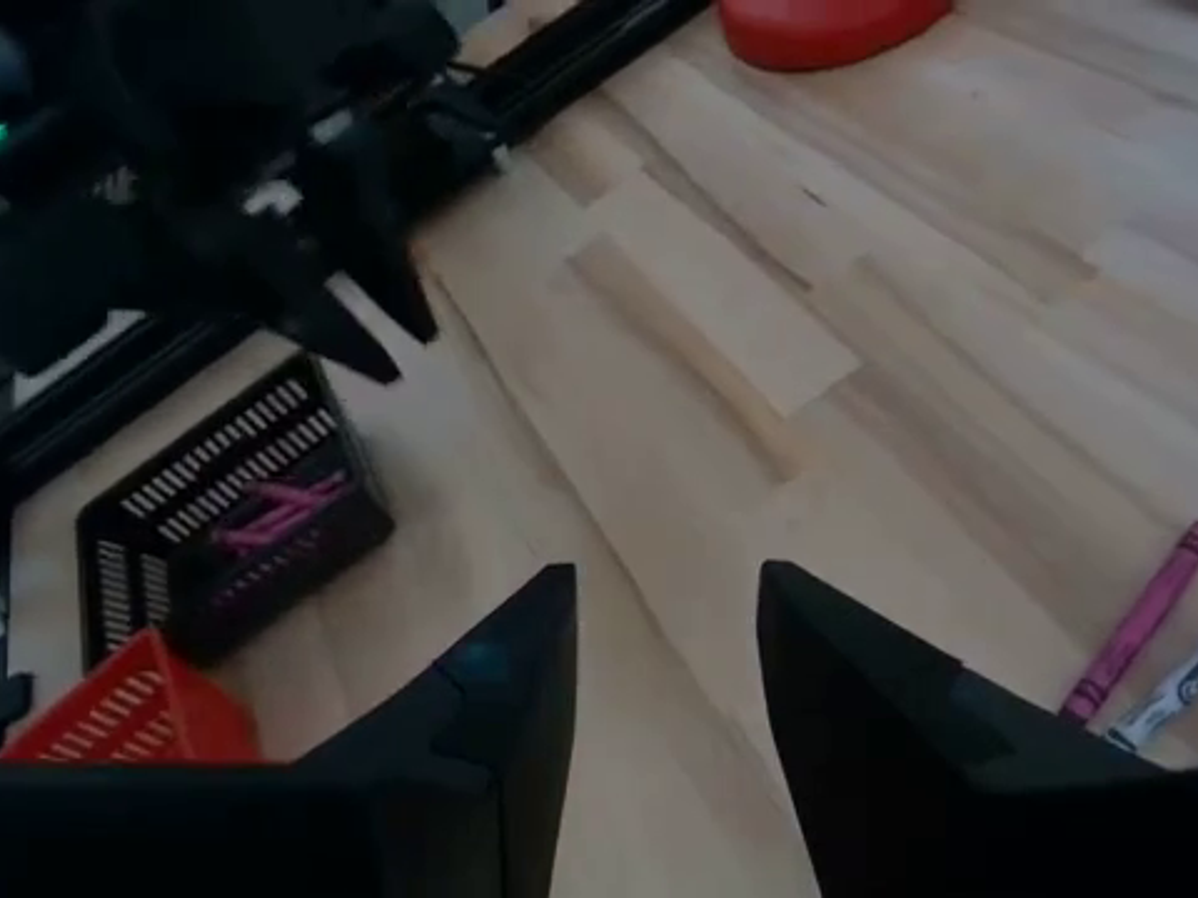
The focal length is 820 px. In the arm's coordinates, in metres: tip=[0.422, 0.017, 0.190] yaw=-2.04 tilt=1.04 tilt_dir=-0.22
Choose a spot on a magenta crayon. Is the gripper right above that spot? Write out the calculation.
Magenta crayon: pixel (1166, 587)
Going straight down, the gripper lands at: (872, 852)
Offset right in the image ≈ 0.108 m
Offset up in the image ≈ 0.070 m
Image right, in the arm's axes = (cos(yaw), sin(yaw)) = (cos(-2.04), sin(-2.04)) = (-0.452, -0.892)
Image up, in the arm's axes = (-sin(yaw), cos(yaw)) = (0.892, -0.452)
Move = offset right × image right + offset up × image up = 0.108 × (-0.452, -0.892) + 0.070 × (0.892, -0.452) = (0.014, -0.128) m
Target = tip + move = (0.422, 0.017) + (0.014, -0.128) = (0.436, -0.111) m
Distance to move = √(0.014² + (-0.128)²) = 0.129 m
Lined up (within 0.02 m)? 0.129 ≥ 0.02, so no
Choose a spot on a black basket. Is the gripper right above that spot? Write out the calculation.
Black basket: pixel (155, 545)
Going straight down, the gripper lands at: (872, 852)
Offset right in the image ≈ -0.345 m
Offset up in the image ≈ 0.172 m
Image right, in the arm's axes = (cos(yaw), sin(yaw)) = (cos(-2.04), sin(-2.04)) = (-0.452, -0.892)
Image up, in the arm's axes = (-sin(yaw), cos(yaw)) = (0.892, -0.452)
Move = offset right × image right + offset up × image up = -0.345 × (-0.452, -0.892) + 0.172 × (0.892, -0.452) = (0.309, 0.230) m
Target = tip + move = (0.422, 0.017) + (0.309, 0.230) = (0.731, 0.247) m
Distance to move = √(0.309² + 0.230²) = 0.385 m
Lined up (within 0.02 m)? 0.385 ≥ 0.02, so no
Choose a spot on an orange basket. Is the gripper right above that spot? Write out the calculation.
Orange basket: pixel (146, 714)
Going straight down, the gripper lands at: (872, 852)
Offset right in the image ≈ -0.303 m
Offset up in the image ≈ 0.072 m
Image right, in the arm's axes = (cos(yaw), sin(yaw)) = (cos(-2.04), sin(-2.04)) = (-0.452, -0.892)
Image up, in the arm's axes = (-sin(yaw), cos(yaw)) = (0.892, -0.452)
Move = offset right × image right + offset up × image up = -0.303 × (-0.452, -0.892) + 0.072 × (0.892, -0.452) = (0.201, 0.238) m
Target = tip + move = (0.422, 0.017) + (0.201, 0.238) = (0.623, 0.255) m
Distance to move = √(0.201² + 0.238²) = 0.312 m
Lined up (within 0.02 m)? 0.312 ≥ 0.02, so no
